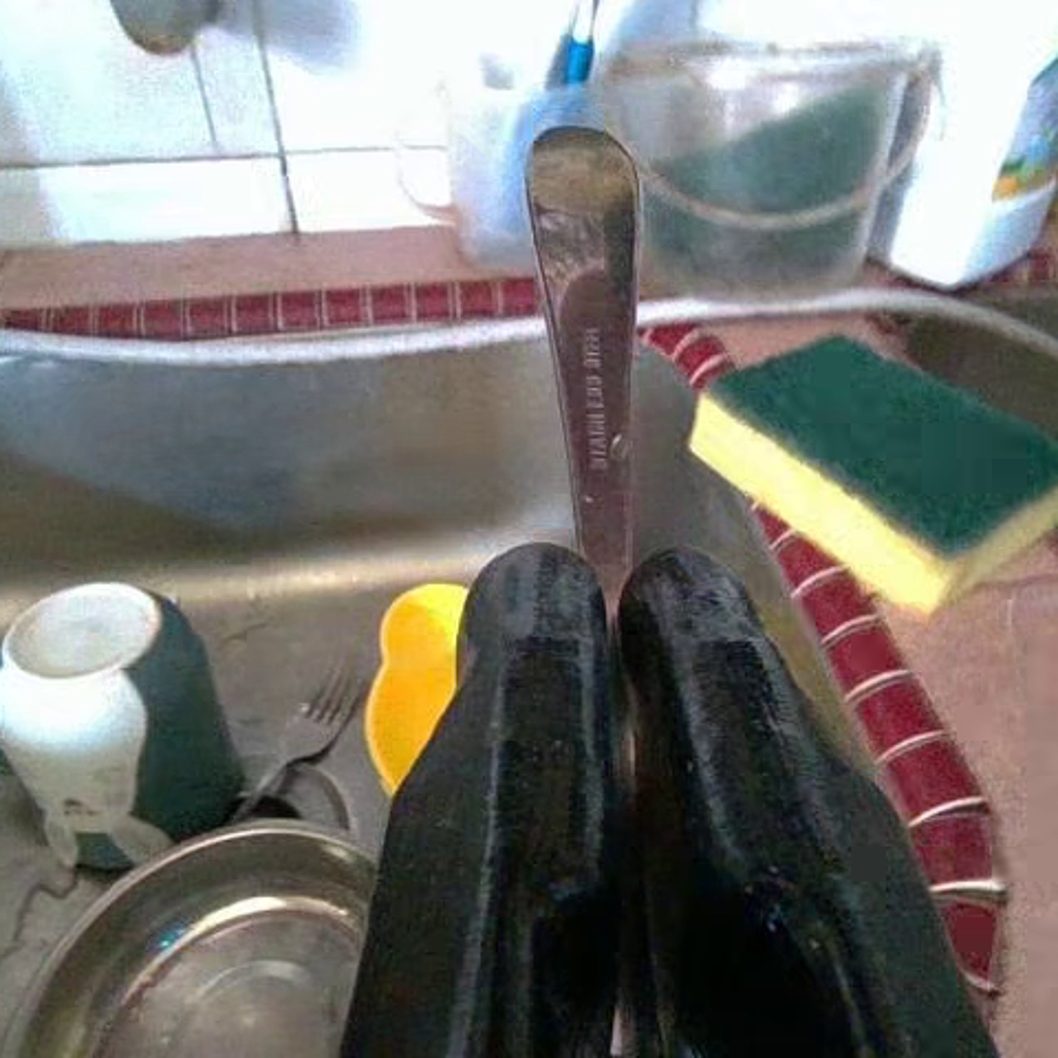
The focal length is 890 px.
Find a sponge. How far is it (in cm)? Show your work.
Position in the image: (902, 474)
Opposite edges: (745, 369), (1017, 550)
Span in pixels = sqrt((1017 - 745)^2 + (550 - 369)^2) = 327 px
True span: about 10.0 cm
Distance = focal length * true span / span in pixels = 890 * 10.0 / 327 = 27.2 cm
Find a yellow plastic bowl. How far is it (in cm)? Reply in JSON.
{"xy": [413, 688], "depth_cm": 36.1}
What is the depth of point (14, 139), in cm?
39.5
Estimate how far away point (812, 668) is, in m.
0.263
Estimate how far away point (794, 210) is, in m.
0.339
